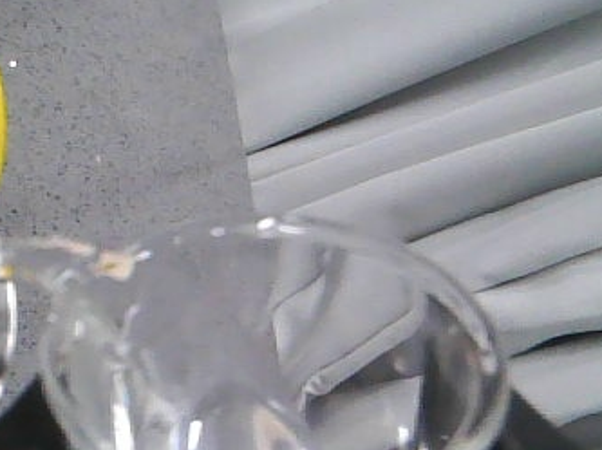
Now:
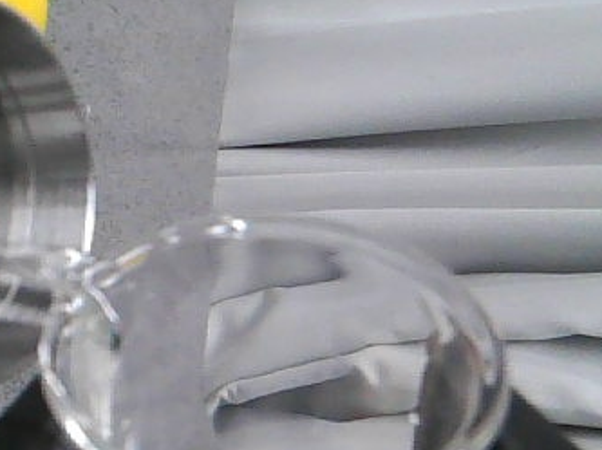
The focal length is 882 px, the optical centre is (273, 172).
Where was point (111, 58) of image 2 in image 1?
[107, 104]
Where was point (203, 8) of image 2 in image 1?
[187, 26]
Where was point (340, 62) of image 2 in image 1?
[336, 35]
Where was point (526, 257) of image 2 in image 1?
[573, 167]
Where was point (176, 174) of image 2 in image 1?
[208, 192]
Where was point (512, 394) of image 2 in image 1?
on the gripper
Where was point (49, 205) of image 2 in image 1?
out of view
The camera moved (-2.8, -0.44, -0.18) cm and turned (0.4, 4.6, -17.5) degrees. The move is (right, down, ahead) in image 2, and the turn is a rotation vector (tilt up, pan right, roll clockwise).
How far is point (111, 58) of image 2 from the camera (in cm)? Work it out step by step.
Match in image 1: (107, 104)
Lens distortion: small
Without the rotation = (107, 104) rotated by (-0.4, -4.6, 17.5) degrees = (62, 51)
Shift in x = 62 − 111 = -49 px
Pixels from centre = 62 − 273 = -211 px
Depth = (focal length × move right − pixels from centre × move ahead) ÷ shift = (882 × (-2.8) − (-211) × (-0.18)) ÷ (-49) = (-2469.6 − 37.98) ÷ (-49) = -2507.58 ÷ (-49) = 51.2 cm
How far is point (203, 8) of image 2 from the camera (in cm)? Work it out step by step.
Match in image 1: (187, 26)
Lens distortion: small
Without the rotation = (187, 26) rotated by (-0.4, -4.6, 17.5) degrees = (164, 1)
Shift in x = 164 − 203 = -39 px
Pixels from centre = 164 − 273 = -109 px
Depth = (focal length × move right − pixels from centre × move ahead) ÷ shift = (882 × (-2.8) − (-109) × (-0.18)) ÷ (-39) = (-2469.6 − 19.62) ÷ (-39) = -2489.22 ÷ (-39) = 63.8 cm
